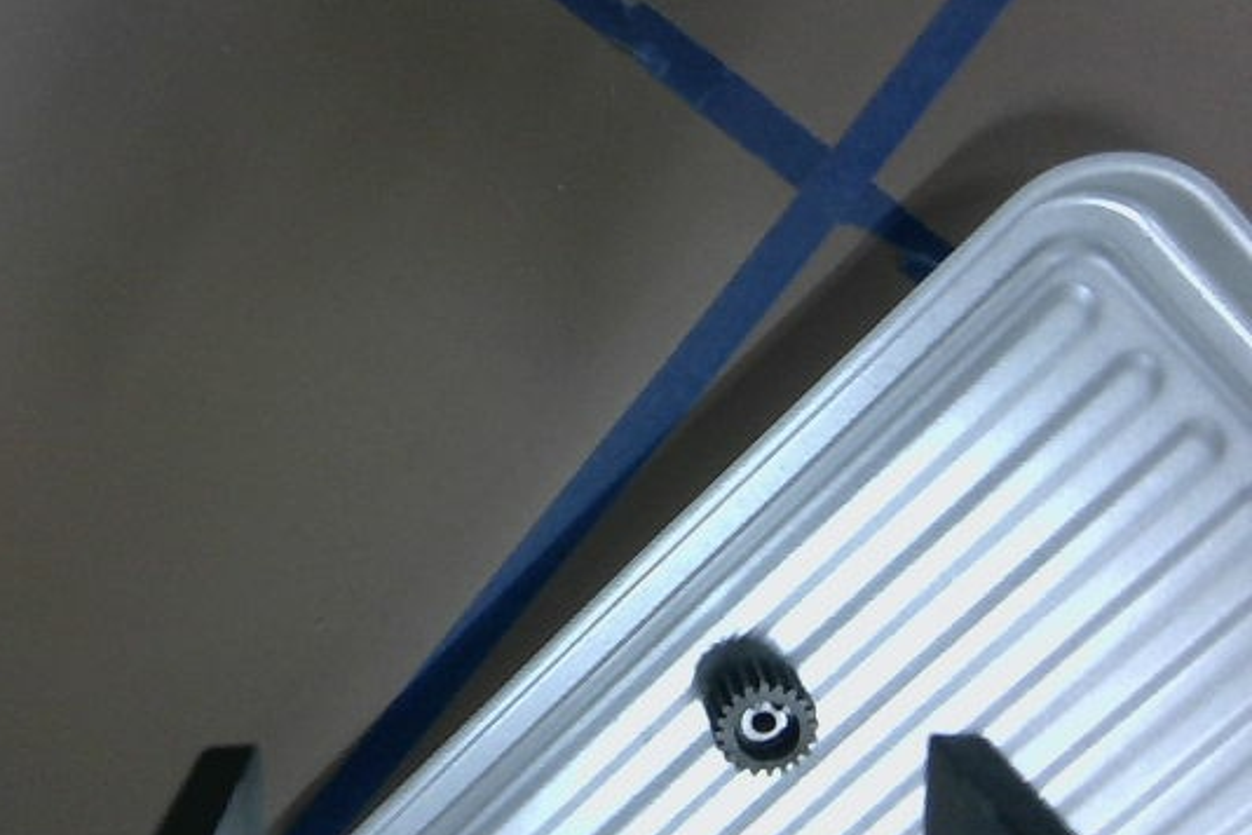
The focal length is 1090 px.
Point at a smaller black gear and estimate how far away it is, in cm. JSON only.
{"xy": [760, 707], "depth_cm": 23.0}
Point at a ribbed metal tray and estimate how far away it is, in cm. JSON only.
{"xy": [988, 535], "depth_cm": 22.8}
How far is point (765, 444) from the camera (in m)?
0.219
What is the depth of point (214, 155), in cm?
21.4
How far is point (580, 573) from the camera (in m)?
0.231
